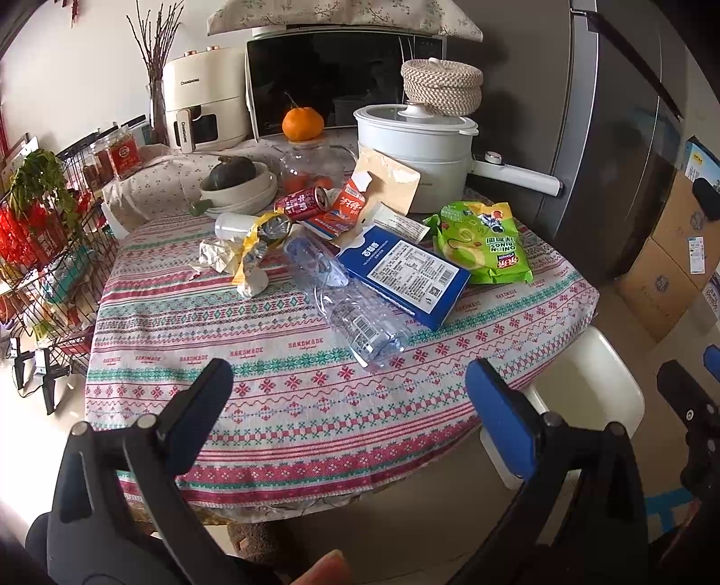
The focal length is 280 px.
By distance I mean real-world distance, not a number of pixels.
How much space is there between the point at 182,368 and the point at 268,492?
0.583ft

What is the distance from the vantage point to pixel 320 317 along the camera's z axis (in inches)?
13.47

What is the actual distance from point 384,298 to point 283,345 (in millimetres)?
138

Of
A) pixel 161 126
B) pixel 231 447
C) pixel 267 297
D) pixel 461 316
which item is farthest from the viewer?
pixel 161 126

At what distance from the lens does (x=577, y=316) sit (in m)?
0.30

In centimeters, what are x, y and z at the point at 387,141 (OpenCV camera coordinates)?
(6.4, -23.4, 40.9)

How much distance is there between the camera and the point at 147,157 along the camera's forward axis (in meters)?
0.59

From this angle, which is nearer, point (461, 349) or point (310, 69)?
point (461, 349)

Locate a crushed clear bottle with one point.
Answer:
(346, 306)

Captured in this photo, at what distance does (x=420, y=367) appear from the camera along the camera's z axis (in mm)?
288

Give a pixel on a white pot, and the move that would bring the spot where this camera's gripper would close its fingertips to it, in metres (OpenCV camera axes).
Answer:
[414, 157], offset (0.108, -0.240, 0.280)

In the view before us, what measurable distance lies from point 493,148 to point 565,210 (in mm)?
296

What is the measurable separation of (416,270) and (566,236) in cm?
46.4

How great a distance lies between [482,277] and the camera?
1.150 feet

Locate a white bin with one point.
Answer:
(585,386)

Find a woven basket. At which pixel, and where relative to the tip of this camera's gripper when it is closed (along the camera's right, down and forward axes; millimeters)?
[441, 85], offset (166, -387, 250)

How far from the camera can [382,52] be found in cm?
45.5

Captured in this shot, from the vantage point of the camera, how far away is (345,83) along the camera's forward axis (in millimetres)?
505

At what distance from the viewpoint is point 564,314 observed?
0.31 meters

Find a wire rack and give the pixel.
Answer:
(40, 251)

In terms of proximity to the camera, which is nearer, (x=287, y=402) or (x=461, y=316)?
(x=287, y=402)

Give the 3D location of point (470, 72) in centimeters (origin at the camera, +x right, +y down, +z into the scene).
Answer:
(22.6, -39.0, 36.5)

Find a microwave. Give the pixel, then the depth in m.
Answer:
(333,81), 0.496 m
